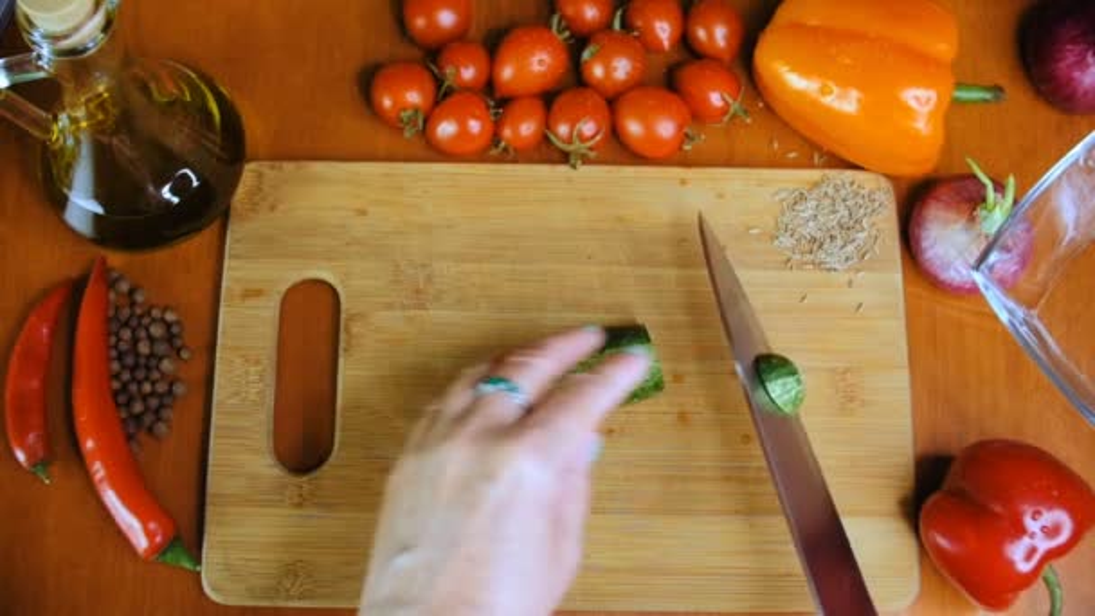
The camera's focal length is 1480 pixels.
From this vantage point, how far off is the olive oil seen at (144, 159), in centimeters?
66.6 centimeters

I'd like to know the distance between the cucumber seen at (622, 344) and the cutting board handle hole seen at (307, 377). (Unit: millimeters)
151 millimeters

